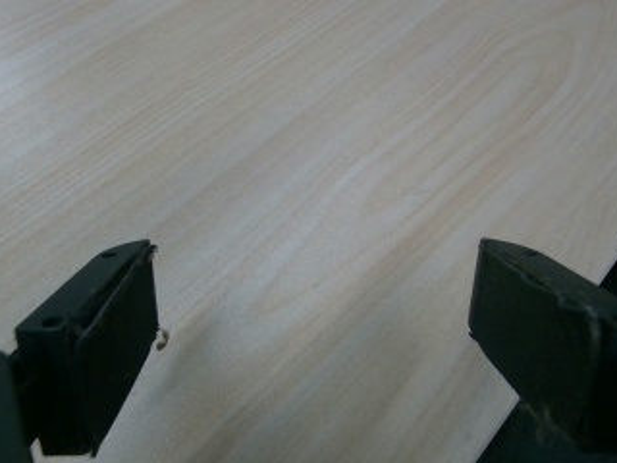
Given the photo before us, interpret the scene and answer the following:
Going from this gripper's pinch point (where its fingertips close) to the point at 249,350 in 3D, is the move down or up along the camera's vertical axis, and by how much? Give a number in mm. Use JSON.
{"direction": "down", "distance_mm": 25}

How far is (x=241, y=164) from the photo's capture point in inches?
5.33

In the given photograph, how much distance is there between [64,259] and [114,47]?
0.294 feet

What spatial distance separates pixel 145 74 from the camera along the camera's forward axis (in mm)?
151

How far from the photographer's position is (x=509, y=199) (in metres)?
0.136

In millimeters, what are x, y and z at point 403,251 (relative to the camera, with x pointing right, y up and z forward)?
(28, -6, 125)

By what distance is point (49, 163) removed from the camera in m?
0.131

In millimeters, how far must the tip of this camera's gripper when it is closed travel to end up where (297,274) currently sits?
11

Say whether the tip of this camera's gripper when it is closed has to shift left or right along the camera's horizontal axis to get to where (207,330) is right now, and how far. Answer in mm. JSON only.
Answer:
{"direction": "left", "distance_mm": 30}

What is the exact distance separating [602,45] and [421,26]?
72mm

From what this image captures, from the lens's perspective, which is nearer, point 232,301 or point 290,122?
point 232,301

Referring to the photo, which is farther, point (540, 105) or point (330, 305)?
point (540, 105)

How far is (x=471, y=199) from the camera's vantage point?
0.443ft

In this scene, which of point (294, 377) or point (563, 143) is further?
point (563, 143)

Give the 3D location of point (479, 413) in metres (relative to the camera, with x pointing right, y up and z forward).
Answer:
(0.042, -0.045, 0.106)

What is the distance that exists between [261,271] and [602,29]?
6.80 inches

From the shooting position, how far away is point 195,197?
129mm

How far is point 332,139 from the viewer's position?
142 millimetres

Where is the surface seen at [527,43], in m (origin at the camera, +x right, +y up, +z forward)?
(0.086, 0.075, 0.170)

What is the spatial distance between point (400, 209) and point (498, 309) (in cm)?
5.2

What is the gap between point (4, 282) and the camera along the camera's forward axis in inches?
4.41

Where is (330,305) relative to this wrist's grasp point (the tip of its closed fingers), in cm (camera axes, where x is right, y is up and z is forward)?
(0.3, -1.4, 0.3)

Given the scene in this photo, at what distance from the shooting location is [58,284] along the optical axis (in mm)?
113

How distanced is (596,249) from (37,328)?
145mm

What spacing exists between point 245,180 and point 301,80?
48mm
